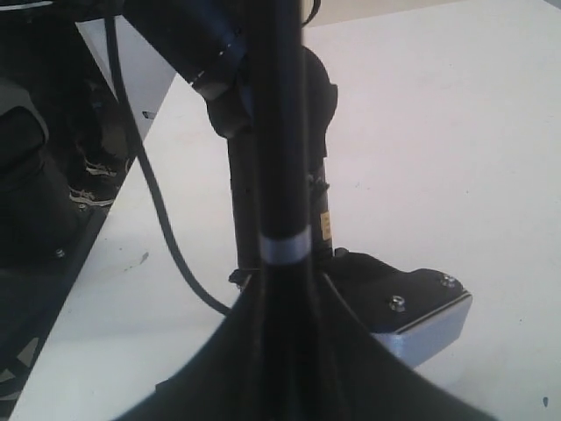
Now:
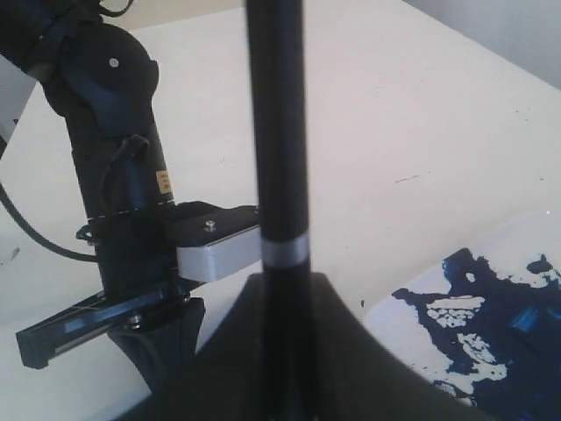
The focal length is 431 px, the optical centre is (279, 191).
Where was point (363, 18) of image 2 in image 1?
[525, 31]
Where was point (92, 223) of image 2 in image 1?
[244, 268]
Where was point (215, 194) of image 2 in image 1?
[349, 225]
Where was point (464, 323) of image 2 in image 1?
out of view
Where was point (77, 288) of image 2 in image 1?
[200, 309]
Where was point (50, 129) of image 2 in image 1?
[183, 131]
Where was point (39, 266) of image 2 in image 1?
[165, 276]
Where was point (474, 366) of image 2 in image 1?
out of view
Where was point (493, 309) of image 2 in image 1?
out of view
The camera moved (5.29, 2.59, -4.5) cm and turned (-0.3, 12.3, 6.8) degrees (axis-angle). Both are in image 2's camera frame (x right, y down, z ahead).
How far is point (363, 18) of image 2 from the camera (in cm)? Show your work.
In image 1: (525, 31)
Lens distortion: small
Corrected for the turn = (525, 31) rotated by (0.3, -12.3, -6.8) degrees = (396, 22)
Parallax in x = 396 - 363 = 33 px
Pixels from centre = 396 - 279 = 117 px
Depth = (focal length × move right - pixels from centre × move ahead) / parallax = (431 × 5.29 - 117 × (-4.5)) / 33 = (2279.99 - (-526.5)) / 33 = 2806.49 / 33 = 85.0 cm
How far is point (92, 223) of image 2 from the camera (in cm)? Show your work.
In image 1: (244, 268)
Lens distortion: small
Corrected for the turn = (244, 268) rotated by (0.3, -12.3, -6.8) degrees = (158, 278)
Parallax in x = 158 - 92 = 66 px
Pixels from centre = 158 - 279 = -121 px
Depth = (focal length × move right - pixels from centre × move ahead) / parallax = (431 × 5.29 - (-121) × (-4.5)) / 66 = (2279.99 - 544.5) / 66 = 1735.49 / 66 = 26.3 cm
